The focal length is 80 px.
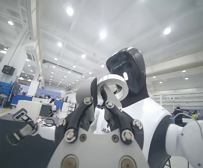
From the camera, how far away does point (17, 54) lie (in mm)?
4005

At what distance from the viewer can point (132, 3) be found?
110.71 inches

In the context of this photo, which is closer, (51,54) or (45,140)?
(45,140)

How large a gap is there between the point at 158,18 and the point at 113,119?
5.03 m

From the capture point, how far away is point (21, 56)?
14.429 feet

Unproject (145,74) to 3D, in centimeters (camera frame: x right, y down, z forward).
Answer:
(21.4, -4.8, 34.5)

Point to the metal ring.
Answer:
(111, 78)

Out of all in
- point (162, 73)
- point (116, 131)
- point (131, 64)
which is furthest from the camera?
point (162, 73)

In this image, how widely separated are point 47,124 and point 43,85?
332.20 inches

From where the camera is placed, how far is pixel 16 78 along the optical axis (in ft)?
14.64

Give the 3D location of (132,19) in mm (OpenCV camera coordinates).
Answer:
(1543, -3015, 3330)

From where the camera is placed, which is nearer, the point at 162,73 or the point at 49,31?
the point at 49,31

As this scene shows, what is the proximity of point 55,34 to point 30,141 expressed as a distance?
5.33 metres

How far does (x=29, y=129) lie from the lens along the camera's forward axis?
1.226ft

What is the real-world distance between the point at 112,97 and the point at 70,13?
4.82 metres

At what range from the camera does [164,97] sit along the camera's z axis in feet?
21.82

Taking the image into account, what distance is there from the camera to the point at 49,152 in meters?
0.92

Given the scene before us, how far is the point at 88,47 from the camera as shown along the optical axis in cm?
484.6
